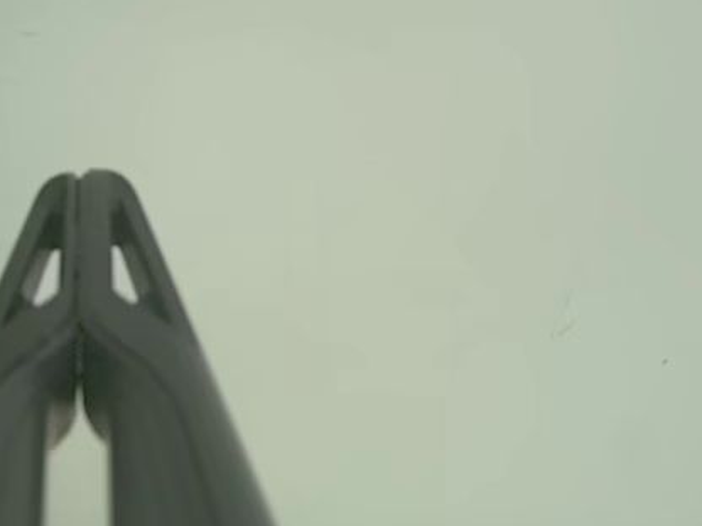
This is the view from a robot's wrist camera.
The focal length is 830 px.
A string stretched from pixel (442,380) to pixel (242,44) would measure 30.2 cm.
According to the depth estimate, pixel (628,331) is 68.1 cm from the camera.
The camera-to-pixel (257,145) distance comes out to 54.8 cm.
